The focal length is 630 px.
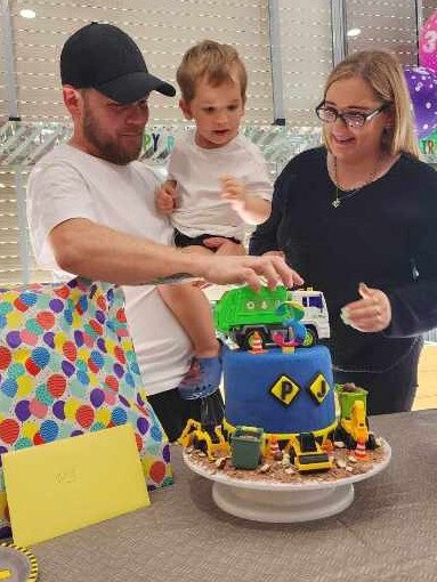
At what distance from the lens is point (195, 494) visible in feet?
3.35

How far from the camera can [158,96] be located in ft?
14.4

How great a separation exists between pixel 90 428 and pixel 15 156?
125 inches

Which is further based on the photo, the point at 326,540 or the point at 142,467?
the point at 142,467

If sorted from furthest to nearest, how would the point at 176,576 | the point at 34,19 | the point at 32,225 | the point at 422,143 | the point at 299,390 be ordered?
the point at 422,143, the point at 34,19, the point at 32,225, the point at 299,390, the point at 176,576

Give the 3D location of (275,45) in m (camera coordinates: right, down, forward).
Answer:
(0.41, -1.77, 4.59)

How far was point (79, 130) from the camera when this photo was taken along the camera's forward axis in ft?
5.03

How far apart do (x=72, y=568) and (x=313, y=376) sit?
0.44m

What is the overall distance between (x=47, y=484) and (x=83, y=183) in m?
0.74

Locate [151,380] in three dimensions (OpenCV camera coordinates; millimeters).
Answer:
(-166, 220, 1547)

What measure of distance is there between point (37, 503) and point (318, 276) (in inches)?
41.7

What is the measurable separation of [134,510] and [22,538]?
0.17 metres

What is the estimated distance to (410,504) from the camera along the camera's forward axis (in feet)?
3.11

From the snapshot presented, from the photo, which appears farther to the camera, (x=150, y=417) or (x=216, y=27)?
(x=216, y=27)

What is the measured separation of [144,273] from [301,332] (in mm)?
330

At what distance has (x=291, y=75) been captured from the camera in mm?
4697

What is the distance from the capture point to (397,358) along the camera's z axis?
5.62 ft

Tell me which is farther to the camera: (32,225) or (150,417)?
(32,225)

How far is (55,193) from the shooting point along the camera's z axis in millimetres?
1319

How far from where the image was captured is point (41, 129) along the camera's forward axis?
380cm

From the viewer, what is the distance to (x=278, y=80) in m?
4.62

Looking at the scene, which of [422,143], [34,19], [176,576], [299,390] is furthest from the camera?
[422,143]

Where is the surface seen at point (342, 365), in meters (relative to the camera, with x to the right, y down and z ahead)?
(0.34, 0.20, 1.72)
